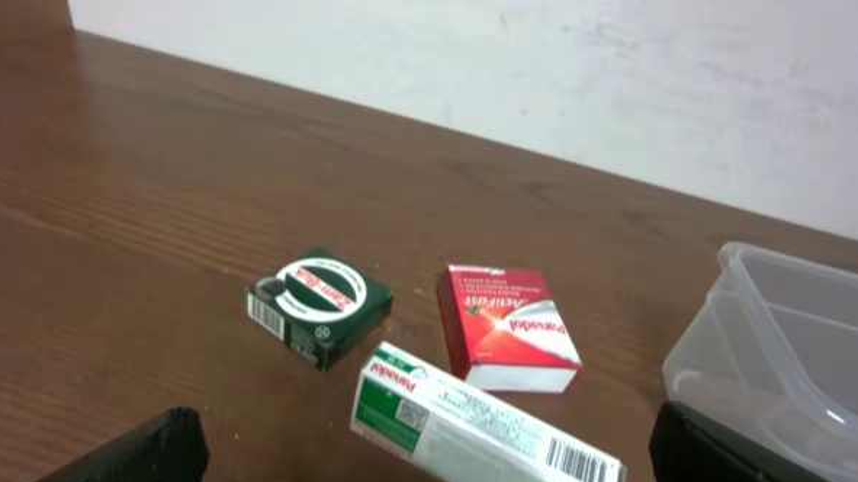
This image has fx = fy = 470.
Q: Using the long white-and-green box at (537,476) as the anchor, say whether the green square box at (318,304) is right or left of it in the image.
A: Left
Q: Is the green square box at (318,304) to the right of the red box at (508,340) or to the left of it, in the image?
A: Left
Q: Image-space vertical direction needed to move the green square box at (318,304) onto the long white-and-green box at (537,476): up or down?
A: Down
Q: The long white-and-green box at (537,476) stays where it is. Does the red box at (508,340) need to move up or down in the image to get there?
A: Down
